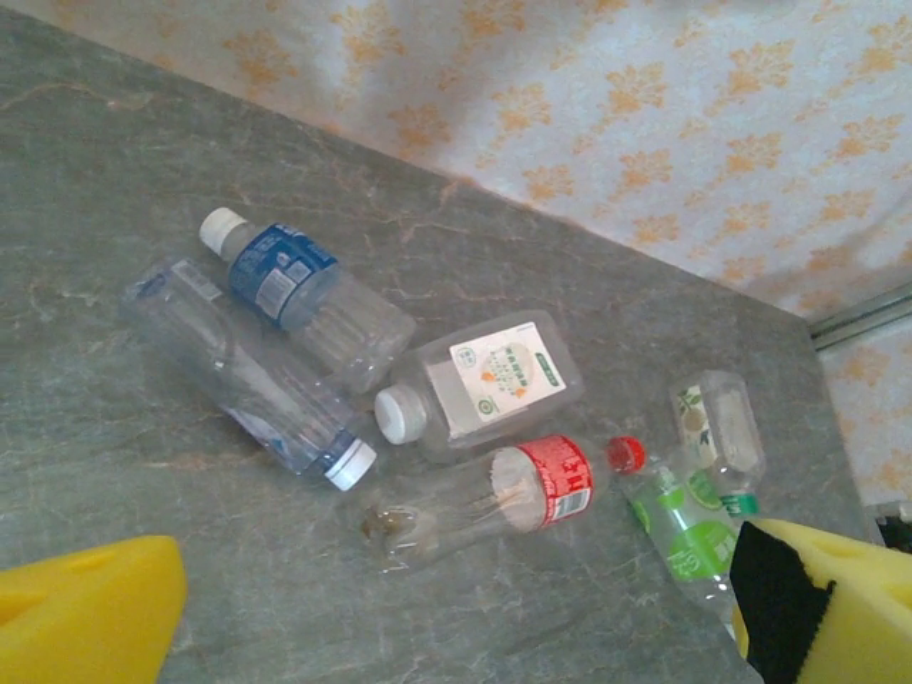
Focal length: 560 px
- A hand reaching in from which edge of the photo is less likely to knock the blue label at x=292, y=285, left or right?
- right
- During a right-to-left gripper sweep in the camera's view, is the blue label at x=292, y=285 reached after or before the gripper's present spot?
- after
